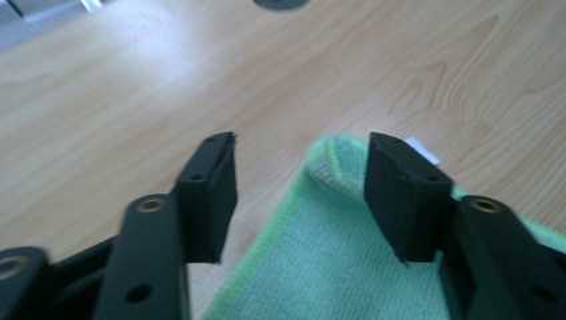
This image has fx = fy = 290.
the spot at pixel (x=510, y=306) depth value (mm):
49
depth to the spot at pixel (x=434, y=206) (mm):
77
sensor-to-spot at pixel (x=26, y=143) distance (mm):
166
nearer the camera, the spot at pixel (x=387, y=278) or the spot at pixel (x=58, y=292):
spot at pixel (x=58, y=292)
